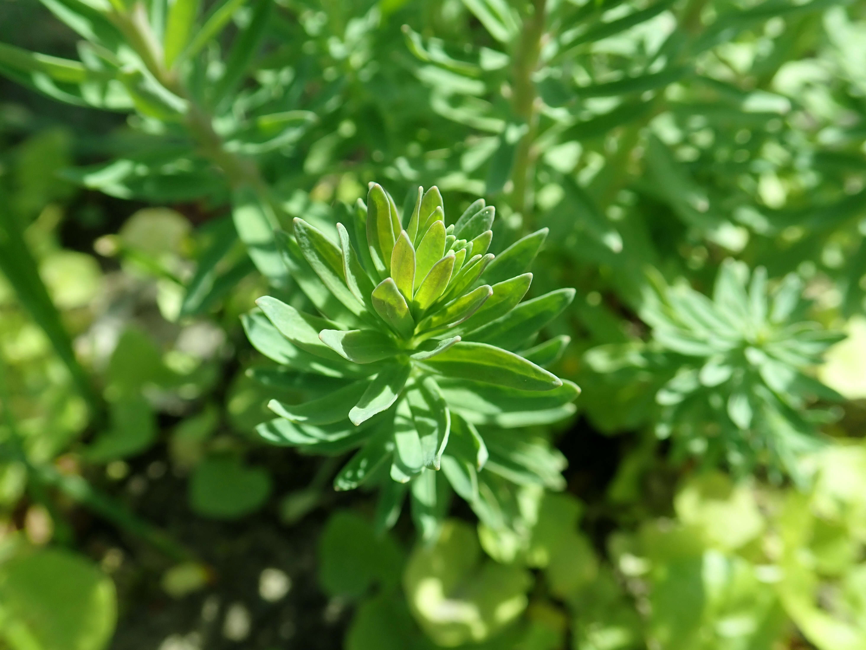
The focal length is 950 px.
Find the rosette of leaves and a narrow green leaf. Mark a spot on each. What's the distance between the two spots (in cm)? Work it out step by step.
Rosette of leaves: at (417, 358), depth: about 15.6 cm
Narrow green leaf: at (492, 367), depth: about 15.9 cm
Offset in the image plane: about 1.3 cm
Depth offset = 15.9 - 15.6 = 0.3 cm
Total distance = sqrt(offset in the image plane^2 + depth offset^2) = sqrt(1.3^2 + 0.3^2) = 1.3 cm
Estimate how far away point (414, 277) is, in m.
0.152
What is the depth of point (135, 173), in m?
0.208
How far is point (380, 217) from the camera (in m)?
0.152
